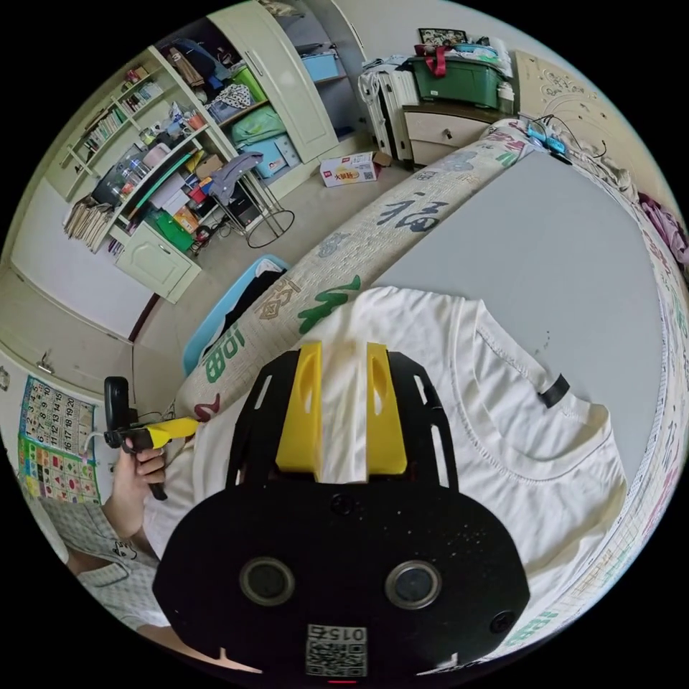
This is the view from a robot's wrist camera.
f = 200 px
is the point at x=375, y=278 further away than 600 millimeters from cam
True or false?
false

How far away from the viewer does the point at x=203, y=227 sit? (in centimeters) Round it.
Looks like 156 centimeters.

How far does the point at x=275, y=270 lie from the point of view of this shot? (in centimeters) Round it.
The depth is 65 centimeters.

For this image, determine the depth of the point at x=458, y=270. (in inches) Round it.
It's about 8 inches away.

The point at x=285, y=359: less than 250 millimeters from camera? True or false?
true

